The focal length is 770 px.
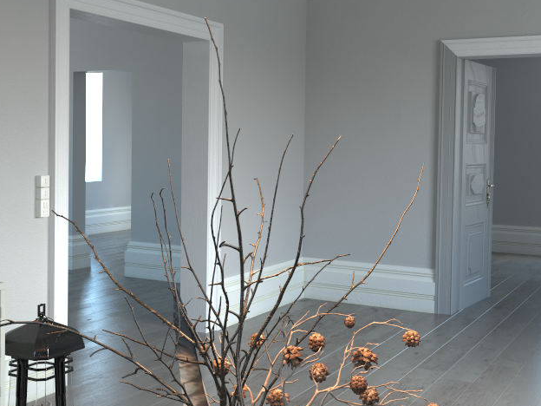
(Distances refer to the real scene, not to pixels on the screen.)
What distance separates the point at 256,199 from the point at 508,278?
332 centimetres

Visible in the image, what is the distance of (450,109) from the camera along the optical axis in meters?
6.10

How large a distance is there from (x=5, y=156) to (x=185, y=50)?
1963 millimetres

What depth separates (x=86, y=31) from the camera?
790cm

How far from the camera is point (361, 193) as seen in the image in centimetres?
654

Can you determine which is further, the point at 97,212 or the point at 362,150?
the point at 97,212

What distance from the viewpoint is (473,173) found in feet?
21.4

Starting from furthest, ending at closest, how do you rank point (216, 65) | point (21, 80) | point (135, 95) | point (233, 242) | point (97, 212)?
point (97, 212)
point (135, 95)
point (233, 242)
point (216, 65)
point (21, 80)

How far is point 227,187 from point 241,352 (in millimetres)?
1278

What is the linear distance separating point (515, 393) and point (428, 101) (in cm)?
270

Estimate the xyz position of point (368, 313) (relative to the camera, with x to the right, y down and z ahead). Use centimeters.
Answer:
(79, 89, 622)

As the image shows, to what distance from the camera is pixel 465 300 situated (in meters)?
6.47

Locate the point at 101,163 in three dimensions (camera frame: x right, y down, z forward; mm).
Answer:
(-2496, -587, 11395)

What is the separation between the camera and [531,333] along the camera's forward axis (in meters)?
5.63

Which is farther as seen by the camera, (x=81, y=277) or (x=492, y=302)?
(x=81, y=277)

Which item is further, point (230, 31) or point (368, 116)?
point (368, 116)

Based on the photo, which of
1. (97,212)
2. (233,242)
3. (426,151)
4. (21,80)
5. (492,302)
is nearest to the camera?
(21,80)

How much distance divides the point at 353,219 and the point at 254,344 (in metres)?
5.27

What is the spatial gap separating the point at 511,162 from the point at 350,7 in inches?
169

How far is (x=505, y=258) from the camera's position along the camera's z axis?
9363mm

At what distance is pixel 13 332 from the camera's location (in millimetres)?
3506

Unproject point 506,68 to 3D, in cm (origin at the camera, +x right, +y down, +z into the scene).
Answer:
(304, -172, 979)

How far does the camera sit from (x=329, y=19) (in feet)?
21.6
